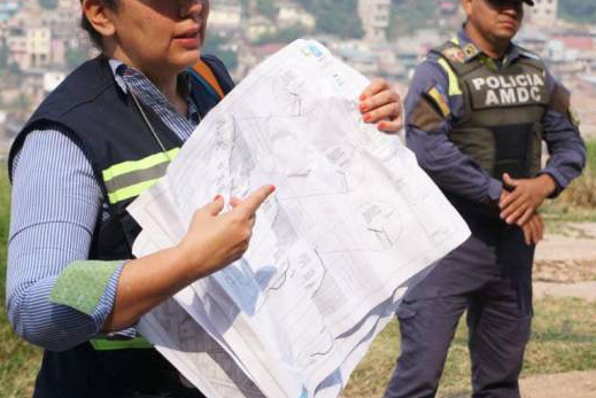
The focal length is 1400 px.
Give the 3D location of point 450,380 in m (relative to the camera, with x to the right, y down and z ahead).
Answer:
(0.61, 0.73, 5.66)

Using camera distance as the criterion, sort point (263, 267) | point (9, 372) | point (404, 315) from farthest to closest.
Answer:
point (9, 372)
point (404, 315)
point (263, 267)

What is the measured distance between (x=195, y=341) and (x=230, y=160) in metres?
0.27

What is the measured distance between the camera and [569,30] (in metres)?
67.4

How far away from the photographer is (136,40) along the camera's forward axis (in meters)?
2.18

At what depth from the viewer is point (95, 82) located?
2178 millimetres

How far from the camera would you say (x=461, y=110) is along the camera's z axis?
13.6 ft

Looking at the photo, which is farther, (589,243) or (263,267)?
(589,243)

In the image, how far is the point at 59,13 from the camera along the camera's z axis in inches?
2654

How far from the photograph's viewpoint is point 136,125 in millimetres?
2157

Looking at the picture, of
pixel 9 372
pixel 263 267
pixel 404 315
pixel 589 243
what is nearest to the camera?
pixel 263 267

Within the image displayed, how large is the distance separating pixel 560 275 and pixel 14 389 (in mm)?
3449

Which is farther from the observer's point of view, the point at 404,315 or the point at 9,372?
the point at 9,372

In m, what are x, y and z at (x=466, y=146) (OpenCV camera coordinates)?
(0.50, -0.16, 4.17)

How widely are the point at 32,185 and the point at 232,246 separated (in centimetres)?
35

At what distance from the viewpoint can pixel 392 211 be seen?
7.50 feet

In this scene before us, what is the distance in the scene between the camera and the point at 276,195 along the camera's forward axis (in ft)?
7.02

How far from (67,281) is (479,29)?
2585 millimetres

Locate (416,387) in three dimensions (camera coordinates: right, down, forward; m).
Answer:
(0.33, 0.53, 3.95)

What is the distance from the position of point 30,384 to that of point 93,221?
360 centimetres

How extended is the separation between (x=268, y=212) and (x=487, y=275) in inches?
79.2

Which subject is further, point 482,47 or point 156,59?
point 482,47

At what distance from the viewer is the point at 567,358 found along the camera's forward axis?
571 cm
